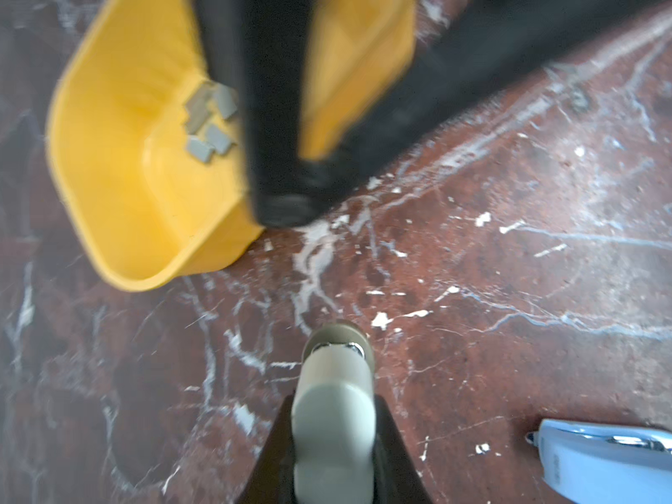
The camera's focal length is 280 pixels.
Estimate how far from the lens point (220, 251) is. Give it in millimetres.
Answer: 178 mm
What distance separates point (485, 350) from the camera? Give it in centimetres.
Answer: 15.7 cm
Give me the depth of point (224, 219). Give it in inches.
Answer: 5.7 in
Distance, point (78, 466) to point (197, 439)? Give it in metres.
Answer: 0.153 m
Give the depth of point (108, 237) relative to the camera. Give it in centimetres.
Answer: 18.6 cm
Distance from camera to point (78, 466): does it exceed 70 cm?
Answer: no
